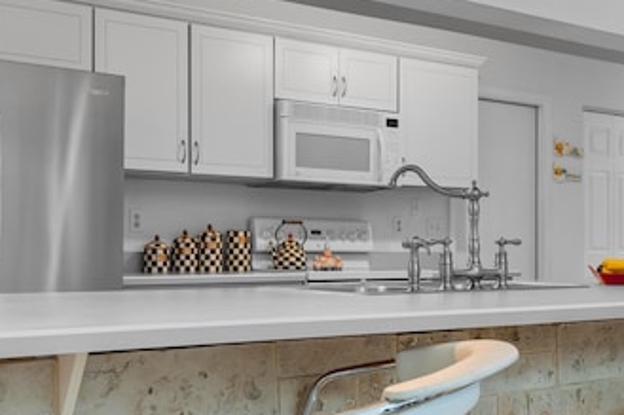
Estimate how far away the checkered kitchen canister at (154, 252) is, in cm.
420.7
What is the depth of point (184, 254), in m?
4.27
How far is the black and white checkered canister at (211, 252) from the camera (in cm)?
435.5
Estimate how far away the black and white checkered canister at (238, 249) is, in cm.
444.9
